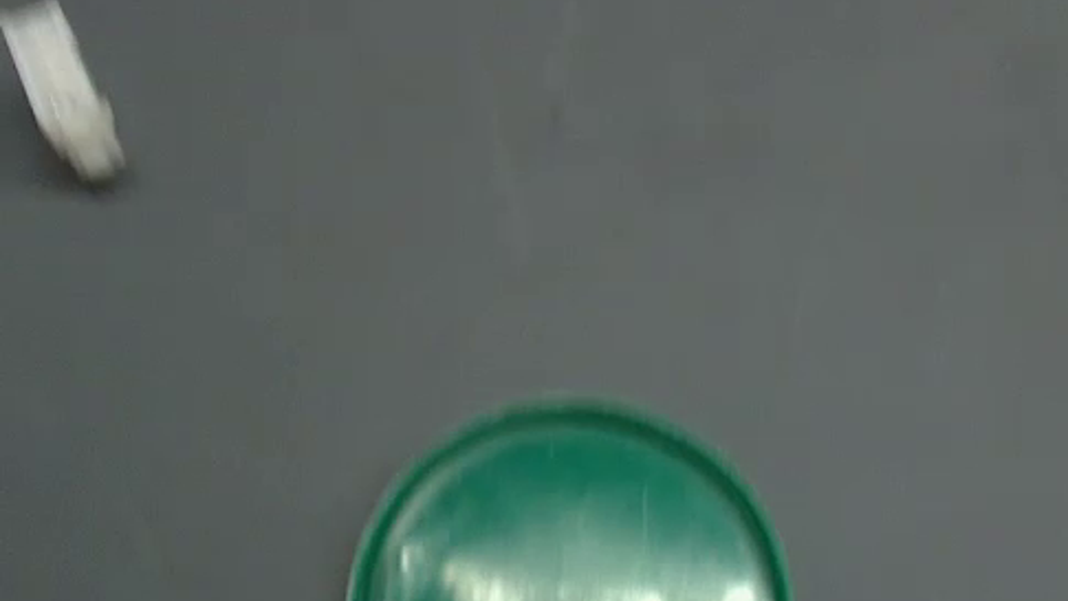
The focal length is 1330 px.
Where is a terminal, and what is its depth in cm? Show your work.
Pixel: (60, 95)
Edge pixels: (29, 106), (92, 81)
Apparent span = sqrt((92 - 29)**2 + (106 - 81)**2) = 68 px
True span ~ 1.3 cm
Distance from the camera = focal length * true span / apparent span = 1330 * 1.3 / 68 = 25.4 cm
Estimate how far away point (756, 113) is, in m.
0.311
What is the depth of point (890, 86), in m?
0.317
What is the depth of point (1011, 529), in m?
0.286
